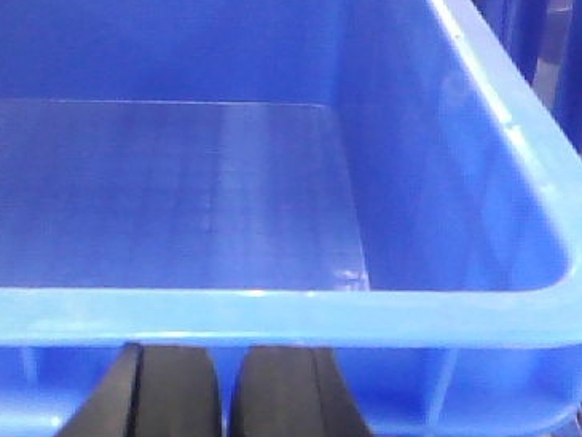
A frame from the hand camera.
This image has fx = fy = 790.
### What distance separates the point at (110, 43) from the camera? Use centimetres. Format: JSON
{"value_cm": 47.8}

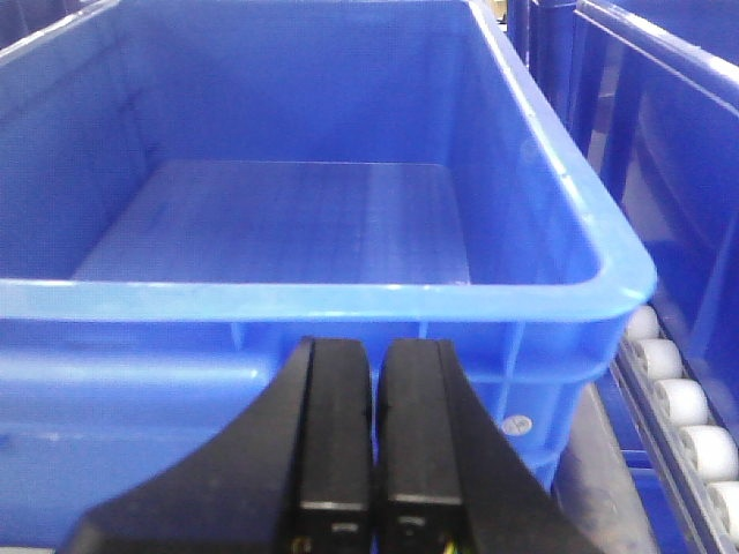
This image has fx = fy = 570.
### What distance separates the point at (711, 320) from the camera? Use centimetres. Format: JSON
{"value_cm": 33.6}

